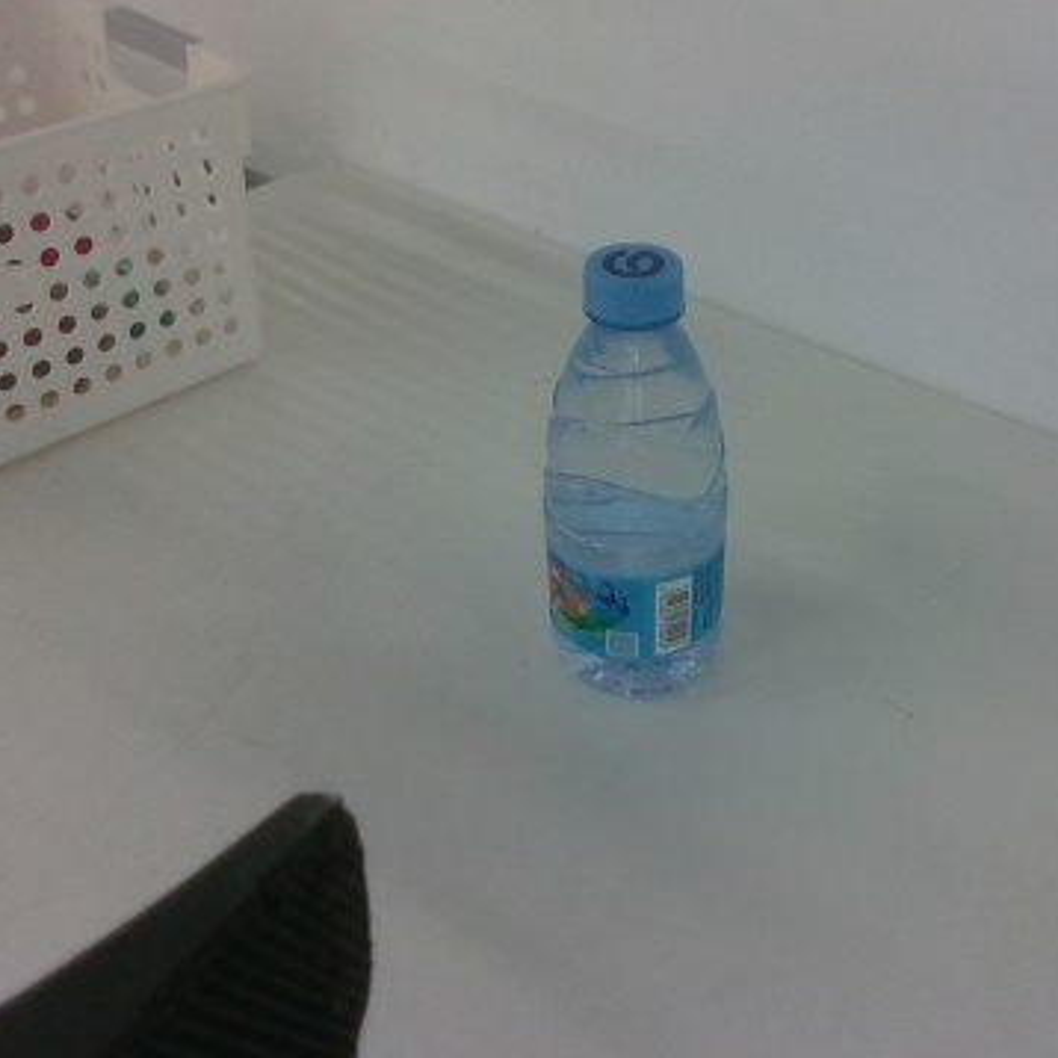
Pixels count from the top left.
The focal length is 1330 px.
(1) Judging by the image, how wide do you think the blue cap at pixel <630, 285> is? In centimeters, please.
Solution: 2.9
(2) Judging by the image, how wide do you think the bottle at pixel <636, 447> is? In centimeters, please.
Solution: 5.9
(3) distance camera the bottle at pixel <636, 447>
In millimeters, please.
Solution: 428
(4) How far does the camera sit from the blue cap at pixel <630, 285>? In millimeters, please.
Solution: 404
